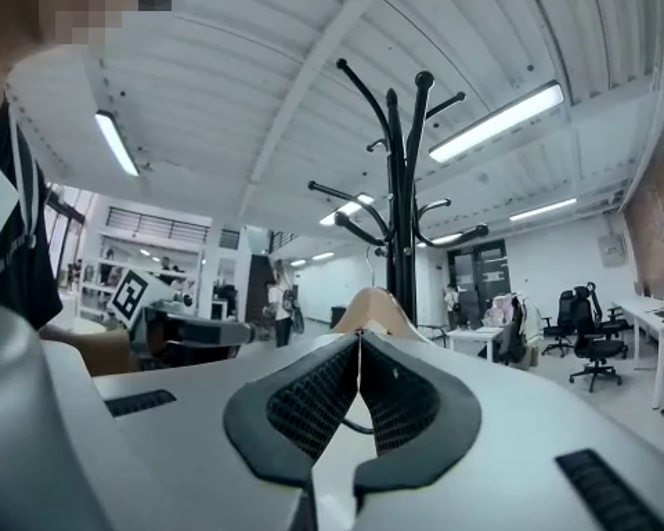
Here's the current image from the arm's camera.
The distance separating pixel 372,40 and the rack @ 401,199 is roughly 1.5 m.
Relative to the rack @ 401,199, pixel 262,239 is further back by 4.3 m.
Straight-line distance, pixel 262,239 to pixel 251,206: 0.9 m.
From where the picture was taken, pixel 372,40 is about 0.9 m away.
